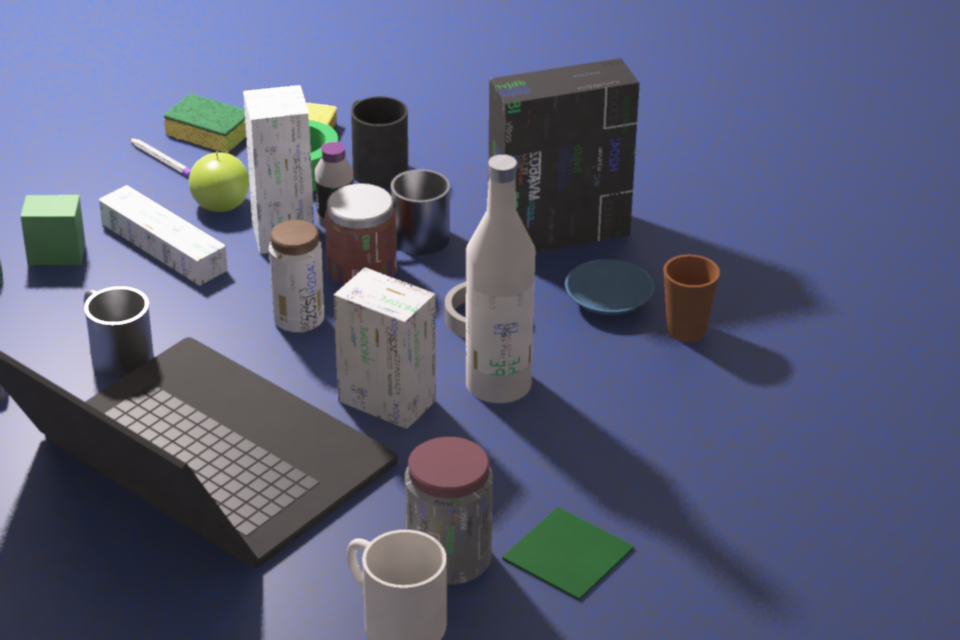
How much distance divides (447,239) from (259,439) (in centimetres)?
44.5

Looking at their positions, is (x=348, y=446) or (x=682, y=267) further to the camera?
(x=682, y=267)

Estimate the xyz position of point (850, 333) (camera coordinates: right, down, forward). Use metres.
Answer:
(0.442, 0.016, 2.540)

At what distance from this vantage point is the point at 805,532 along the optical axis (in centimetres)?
225.9

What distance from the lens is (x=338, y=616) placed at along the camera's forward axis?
2153 mm

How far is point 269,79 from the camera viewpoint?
9.855 feet

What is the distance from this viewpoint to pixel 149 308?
256.8 cm

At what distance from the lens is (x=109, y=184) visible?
2.79 m

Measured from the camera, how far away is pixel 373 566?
2124 millimetres

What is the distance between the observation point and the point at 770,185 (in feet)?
9.17

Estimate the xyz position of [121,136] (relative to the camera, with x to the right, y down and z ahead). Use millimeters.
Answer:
(-485, -248, 2879)

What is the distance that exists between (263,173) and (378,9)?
2.148ft

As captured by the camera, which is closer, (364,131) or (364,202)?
(364,202)

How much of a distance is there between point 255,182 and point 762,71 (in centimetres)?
82.7

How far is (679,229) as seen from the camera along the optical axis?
106.79 inches

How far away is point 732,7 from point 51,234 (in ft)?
3.71
